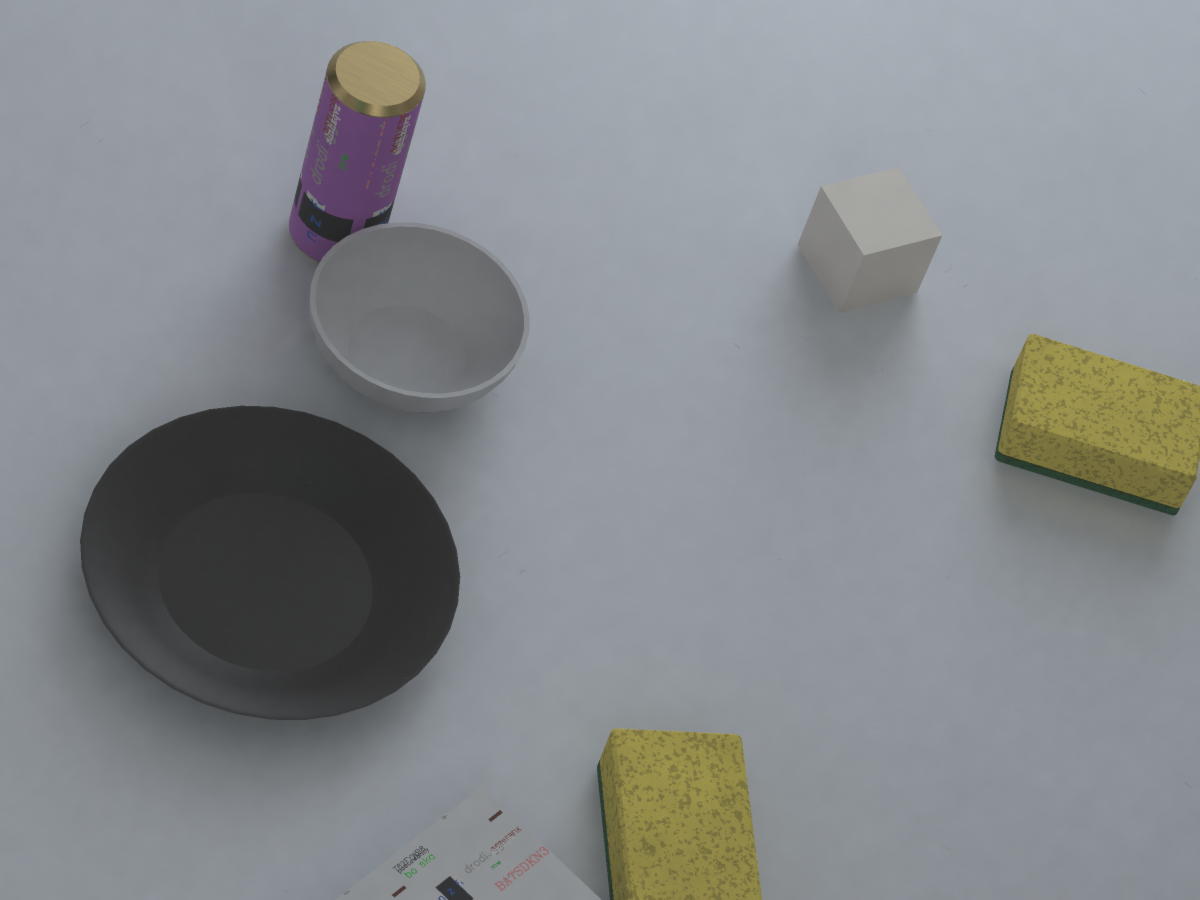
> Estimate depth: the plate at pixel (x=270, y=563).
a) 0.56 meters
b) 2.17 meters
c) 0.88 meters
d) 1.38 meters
b)
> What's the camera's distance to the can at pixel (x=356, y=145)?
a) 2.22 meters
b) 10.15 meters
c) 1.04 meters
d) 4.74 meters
a)
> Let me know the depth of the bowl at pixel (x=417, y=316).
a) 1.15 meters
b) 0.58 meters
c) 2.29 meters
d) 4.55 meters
c)
